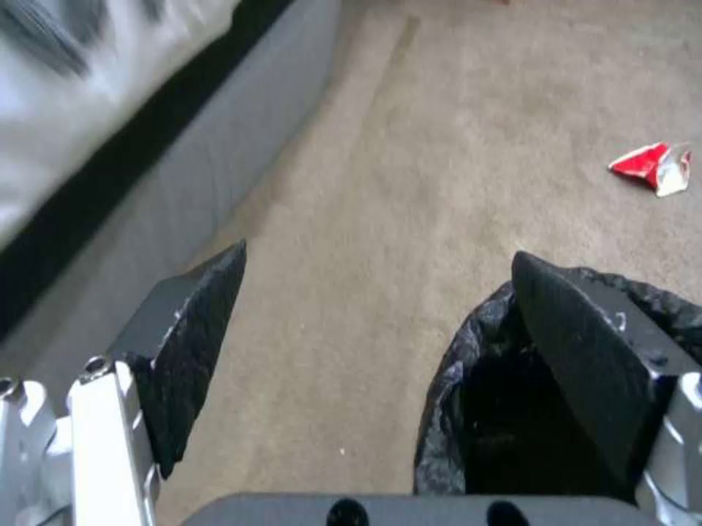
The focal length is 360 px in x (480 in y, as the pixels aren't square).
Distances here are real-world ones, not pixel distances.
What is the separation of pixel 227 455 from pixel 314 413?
0.384 feet

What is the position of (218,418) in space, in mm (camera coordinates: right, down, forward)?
(-176, 159, 479)

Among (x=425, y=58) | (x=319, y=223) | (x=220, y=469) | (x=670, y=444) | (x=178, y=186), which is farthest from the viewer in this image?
(x=425, y=58)

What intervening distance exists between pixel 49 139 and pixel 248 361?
33.2cm

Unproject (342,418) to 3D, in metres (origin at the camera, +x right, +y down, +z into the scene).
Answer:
(-0.009, 0.160, 0.484)

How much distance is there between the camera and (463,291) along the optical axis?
59.6 cm

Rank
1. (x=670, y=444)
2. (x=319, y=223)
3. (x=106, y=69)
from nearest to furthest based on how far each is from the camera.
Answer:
(x=670, y=444), (x=106, y=69), (x=319, y=223)

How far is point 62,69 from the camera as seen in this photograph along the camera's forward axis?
0.773 ft

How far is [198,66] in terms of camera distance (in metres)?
0.470

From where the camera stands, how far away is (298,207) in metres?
0.689

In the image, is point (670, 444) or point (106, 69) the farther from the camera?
point (106, 69)

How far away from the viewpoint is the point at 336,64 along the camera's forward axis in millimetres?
982

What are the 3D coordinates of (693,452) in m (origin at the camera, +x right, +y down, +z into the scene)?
(0.069, 0.029, 0.071)

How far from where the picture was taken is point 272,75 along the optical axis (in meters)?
0.650

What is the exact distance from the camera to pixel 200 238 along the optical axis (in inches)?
23.52

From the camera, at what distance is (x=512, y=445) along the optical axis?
13.81 inches

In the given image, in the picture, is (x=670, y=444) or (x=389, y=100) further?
(x=389, y=100)

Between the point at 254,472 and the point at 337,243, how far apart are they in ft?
1.032

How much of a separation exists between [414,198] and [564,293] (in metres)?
0.620

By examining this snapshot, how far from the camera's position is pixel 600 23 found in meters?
1.172

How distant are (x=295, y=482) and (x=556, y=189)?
660 mm

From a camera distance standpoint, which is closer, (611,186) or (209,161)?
(209,161)
